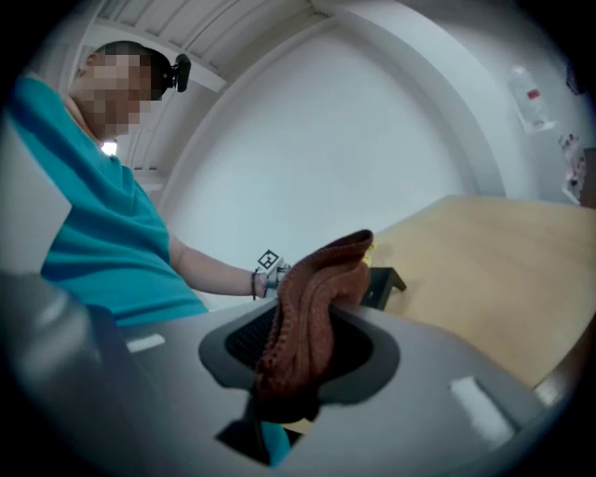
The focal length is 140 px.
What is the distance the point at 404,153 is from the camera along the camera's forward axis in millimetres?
742

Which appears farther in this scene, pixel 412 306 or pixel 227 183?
pixel 227 183

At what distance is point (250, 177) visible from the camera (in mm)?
1144

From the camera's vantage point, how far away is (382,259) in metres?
0.57

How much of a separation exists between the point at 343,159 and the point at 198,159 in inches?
60.27

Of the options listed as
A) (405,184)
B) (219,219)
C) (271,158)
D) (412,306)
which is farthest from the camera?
(219,219)

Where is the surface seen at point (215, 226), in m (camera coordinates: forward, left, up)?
(1.422, 0.916, 0.077)

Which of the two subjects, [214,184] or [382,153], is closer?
[382,153]

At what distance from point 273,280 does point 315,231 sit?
769mm

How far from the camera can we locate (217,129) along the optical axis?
1.13m

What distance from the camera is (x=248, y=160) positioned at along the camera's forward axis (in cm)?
111.3

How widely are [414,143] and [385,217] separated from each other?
56.6cm

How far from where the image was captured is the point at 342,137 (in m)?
0.85

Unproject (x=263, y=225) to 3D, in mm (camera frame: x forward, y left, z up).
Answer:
(1221, 315, 70)

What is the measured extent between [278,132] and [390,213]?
3.424ft

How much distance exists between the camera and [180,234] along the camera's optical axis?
1.72 meters

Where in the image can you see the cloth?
(312, 318)

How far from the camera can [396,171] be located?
0.80 meters
